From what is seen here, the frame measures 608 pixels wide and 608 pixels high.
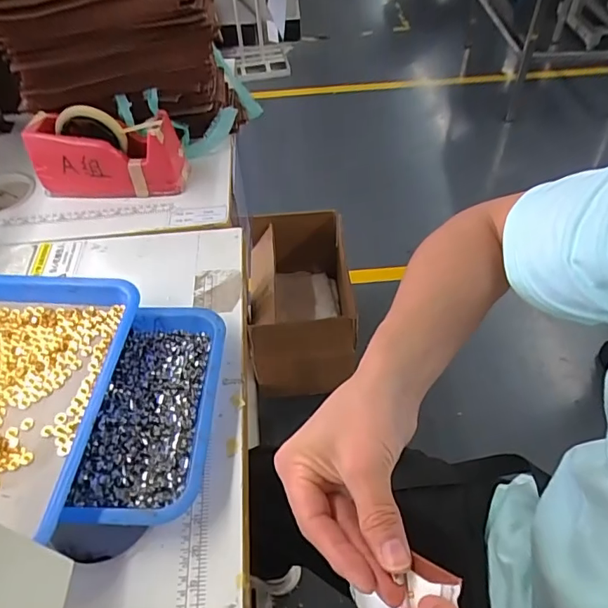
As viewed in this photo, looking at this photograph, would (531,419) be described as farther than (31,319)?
Yes

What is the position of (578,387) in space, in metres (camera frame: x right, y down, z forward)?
(0.717, 0.220, 1.276)

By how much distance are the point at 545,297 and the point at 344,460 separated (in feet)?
0.684

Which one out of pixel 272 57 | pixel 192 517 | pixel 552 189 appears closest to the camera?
pixel 552 189

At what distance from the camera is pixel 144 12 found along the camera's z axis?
626 millimetres

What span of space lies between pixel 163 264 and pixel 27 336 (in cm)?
18.9

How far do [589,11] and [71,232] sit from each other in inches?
98.45

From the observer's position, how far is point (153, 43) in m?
0.625

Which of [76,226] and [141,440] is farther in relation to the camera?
[76,226]

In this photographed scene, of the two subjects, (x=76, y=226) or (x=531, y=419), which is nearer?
(x=76, y=226)

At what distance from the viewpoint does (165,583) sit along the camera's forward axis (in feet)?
1.285

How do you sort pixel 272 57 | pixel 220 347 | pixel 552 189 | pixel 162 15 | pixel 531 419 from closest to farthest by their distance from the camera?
pixel 552 189, pixel 220 347, pixel 162 15, pixel 531 419, pixel 272 57

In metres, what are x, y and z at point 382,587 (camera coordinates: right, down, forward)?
(0.042, 0.151, 0.260)

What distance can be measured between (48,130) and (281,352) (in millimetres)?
641

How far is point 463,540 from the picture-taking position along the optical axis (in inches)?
20.41

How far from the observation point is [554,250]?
0.348 metres

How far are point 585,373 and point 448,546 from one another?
0.956 m

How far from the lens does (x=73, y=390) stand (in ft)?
1.526

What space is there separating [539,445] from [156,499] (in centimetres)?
113.8

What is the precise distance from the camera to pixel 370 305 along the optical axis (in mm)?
1445

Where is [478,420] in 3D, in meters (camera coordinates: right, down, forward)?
(0.466, 0.312, 1.303)

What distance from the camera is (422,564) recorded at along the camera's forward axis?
0.856ft

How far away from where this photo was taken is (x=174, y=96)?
0.692 m
